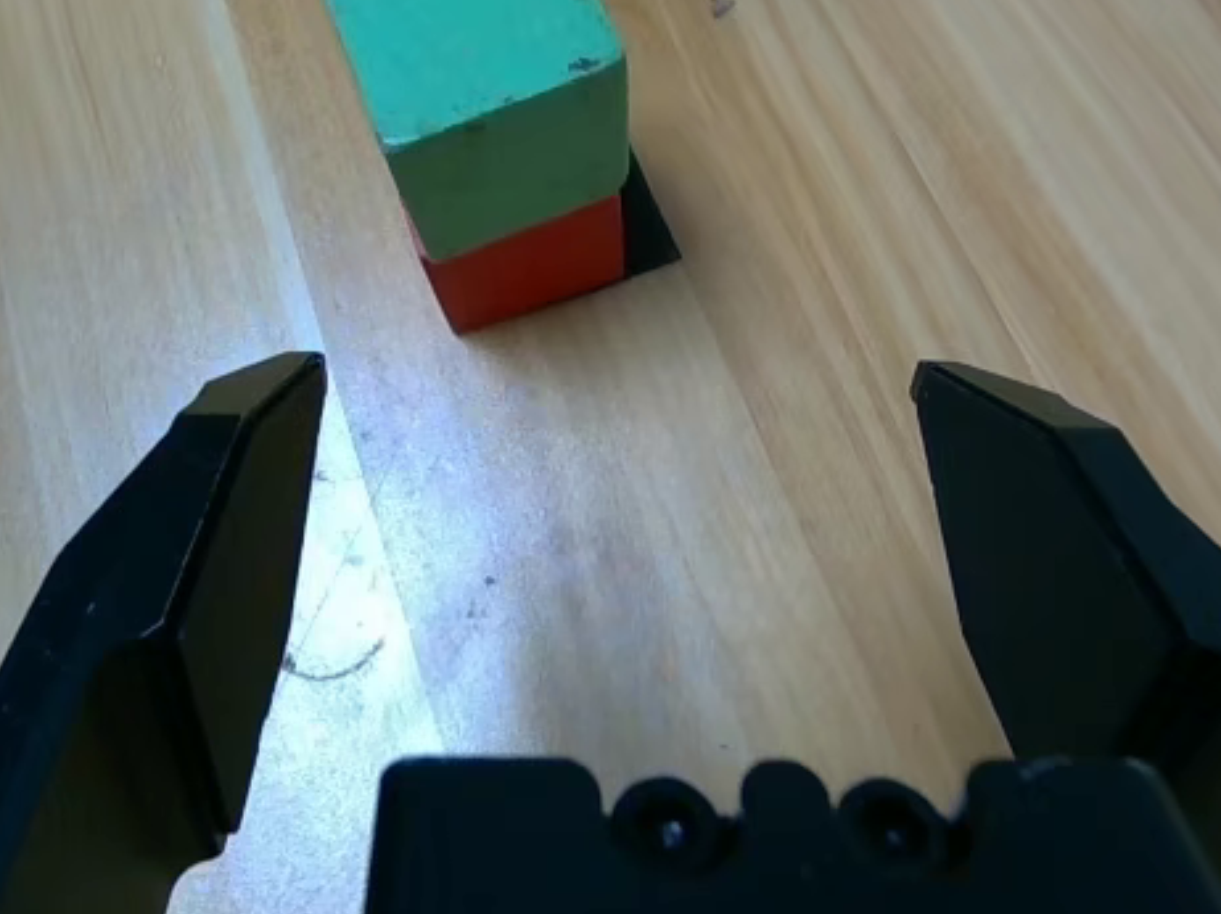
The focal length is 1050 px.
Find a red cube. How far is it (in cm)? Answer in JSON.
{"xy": [527, 265], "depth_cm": 21.1}
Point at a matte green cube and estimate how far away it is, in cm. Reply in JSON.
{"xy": [482, 67], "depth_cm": 16.6}
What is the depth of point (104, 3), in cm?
27.9
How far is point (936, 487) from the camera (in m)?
0.12
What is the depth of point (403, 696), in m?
0.20
